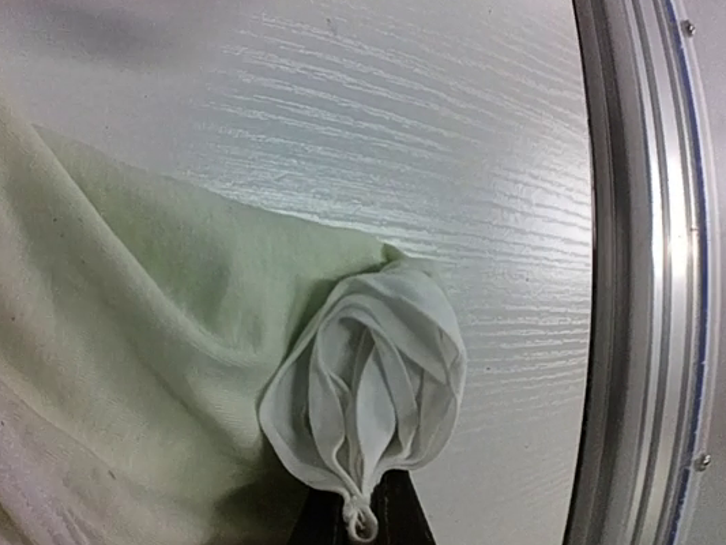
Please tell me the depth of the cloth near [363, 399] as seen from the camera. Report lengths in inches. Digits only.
3
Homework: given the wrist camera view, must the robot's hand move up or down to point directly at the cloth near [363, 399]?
up
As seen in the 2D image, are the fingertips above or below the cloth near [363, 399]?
below
